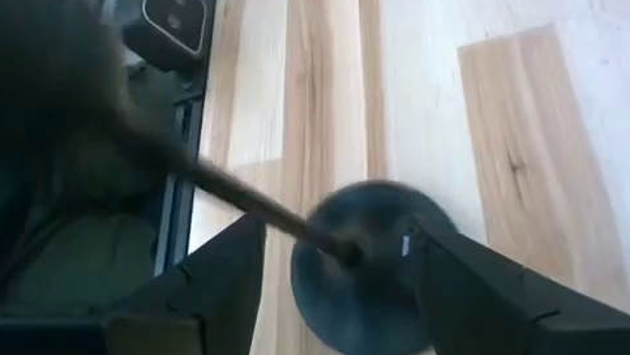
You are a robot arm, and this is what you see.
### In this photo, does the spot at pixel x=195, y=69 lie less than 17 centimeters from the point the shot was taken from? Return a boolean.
false

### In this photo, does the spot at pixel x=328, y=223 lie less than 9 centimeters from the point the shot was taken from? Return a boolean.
false

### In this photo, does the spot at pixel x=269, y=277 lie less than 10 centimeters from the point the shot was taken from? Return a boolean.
false

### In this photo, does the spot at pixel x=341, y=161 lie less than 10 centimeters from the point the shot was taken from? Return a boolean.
false

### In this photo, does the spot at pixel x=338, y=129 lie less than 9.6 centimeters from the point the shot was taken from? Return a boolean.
false

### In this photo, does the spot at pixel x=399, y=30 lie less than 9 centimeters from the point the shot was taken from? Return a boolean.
false

